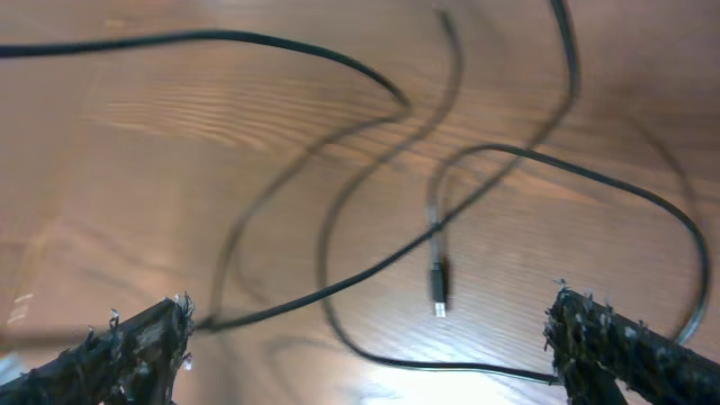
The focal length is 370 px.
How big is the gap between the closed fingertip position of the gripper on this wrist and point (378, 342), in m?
0.26

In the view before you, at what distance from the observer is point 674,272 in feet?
0.81

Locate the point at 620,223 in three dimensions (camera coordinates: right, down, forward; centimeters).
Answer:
(19.5, 1.7, 26.8)

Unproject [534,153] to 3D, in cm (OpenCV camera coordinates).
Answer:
(15.0, -4.0, 30.6)

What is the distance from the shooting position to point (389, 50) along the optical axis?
396 mm

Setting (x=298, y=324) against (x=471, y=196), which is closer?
(x=471, y=196)

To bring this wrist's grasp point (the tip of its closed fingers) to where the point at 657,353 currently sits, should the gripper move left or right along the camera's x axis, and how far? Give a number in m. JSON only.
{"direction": "right", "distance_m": 0.055}

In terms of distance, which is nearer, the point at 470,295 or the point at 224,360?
the point at 470,295

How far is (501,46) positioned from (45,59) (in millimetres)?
776

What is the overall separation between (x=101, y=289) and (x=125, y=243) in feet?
0.27

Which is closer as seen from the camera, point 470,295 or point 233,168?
point 470,295

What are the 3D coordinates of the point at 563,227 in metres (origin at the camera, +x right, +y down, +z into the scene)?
(0.162, 0.021, 0.285)

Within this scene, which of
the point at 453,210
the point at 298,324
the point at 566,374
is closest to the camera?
the point at 566,374

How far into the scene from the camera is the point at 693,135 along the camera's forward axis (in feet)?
0.85

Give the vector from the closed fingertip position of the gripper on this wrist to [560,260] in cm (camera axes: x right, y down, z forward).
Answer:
(15.8, 1.1, 18.6)

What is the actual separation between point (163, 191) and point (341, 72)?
31.9 cm

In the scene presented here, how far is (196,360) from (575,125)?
473mm

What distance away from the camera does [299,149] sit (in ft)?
1.40

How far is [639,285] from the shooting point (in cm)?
25.6

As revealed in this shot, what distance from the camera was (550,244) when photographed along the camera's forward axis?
0.29 m

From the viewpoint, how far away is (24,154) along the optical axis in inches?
26.04

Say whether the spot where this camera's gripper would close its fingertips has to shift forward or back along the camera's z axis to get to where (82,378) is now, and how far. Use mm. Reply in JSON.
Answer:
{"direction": "back", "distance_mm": 38}

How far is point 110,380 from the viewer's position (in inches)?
2.41

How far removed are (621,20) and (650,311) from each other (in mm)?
228

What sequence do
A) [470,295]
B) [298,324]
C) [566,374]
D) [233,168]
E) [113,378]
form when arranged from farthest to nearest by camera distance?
[233,168] > [298,324] > [470,295] > [566,374] > [113,378]

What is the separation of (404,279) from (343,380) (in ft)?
0.37

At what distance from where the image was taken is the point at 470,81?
34.5 cm
